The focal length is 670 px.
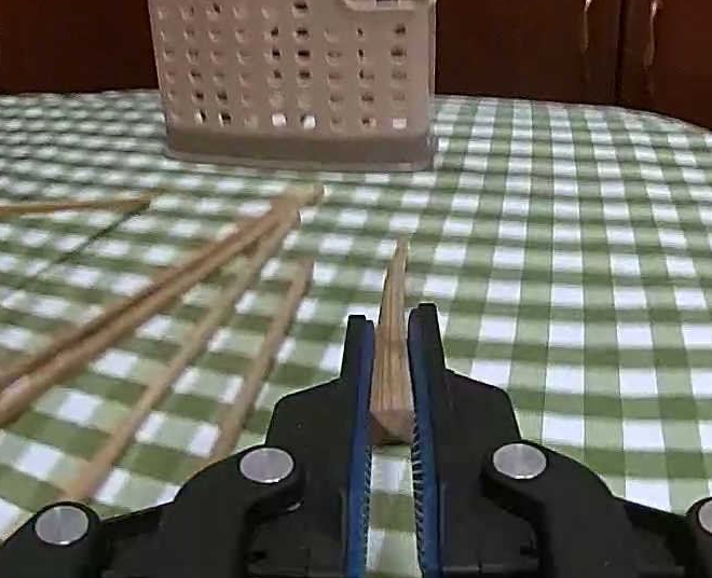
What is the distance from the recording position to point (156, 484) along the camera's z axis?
0.209 m

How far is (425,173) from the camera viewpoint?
0.407 meters

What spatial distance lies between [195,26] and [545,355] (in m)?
0.286

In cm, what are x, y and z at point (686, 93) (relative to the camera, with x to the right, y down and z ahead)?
(34.7, -19.5, 61.0)

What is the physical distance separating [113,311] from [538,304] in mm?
190

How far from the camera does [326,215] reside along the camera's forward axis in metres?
0.365

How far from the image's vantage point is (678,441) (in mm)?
209

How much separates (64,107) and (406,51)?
364 mm

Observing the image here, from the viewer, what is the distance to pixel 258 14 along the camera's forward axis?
0.366 meters

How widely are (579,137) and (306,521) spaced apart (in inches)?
16.80

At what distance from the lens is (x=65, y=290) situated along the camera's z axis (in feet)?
1.008

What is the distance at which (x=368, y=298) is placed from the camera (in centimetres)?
29.9

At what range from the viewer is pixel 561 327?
0.271 meters

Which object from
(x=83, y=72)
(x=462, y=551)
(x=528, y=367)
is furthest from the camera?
(x=83, y=72)

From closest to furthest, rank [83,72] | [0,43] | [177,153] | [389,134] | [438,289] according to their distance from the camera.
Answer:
[438,289] → [389,134] → [177,153] → [0,43] → [83,72]

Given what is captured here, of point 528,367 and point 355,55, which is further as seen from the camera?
point 355,55

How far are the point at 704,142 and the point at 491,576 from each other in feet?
1.484

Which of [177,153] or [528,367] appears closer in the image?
[528,367]

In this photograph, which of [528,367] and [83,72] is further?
[83,72]

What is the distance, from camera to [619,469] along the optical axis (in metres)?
0.203

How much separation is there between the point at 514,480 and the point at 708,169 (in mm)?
396

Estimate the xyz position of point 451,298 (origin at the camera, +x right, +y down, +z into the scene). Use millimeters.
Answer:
(42, 4, 294)

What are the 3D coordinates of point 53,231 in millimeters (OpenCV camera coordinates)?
(-178, -28, 362)
